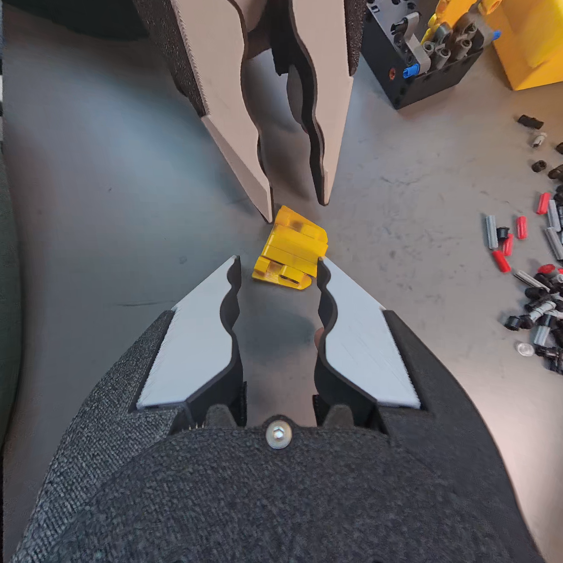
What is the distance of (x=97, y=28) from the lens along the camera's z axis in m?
0.176

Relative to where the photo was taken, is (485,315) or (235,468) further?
(485,315)

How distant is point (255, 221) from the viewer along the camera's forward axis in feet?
0.541

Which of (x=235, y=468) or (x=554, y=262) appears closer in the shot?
(x=235, y=468)

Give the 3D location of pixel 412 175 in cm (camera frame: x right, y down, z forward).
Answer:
(9.6, -7.8, 17.4)

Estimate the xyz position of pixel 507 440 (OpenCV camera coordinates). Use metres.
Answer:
(0.143, 0.101, 0.150)

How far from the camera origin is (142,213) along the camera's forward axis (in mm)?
163

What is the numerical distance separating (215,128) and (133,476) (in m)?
0.128

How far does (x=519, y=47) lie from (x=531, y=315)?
0.609 ft

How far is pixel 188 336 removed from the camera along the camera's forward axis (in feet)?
0.264

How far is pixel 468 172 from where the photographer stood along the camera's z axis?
0.176 metres

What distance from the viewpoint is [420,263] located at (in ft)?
0.542

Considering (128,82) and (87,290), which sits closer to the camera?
(87,290)

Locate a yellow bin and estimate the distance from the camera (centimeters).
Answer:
(530, 39), 15.5 centimeters

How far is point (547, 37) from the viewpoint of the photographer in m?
0.147

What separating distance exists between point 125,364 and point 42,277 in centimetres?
13.9

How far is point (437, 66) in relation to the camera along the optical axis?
0.515ft

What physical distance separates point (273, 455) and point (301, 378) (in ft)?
0.350

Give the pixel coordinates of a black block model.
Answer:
(426, 54)
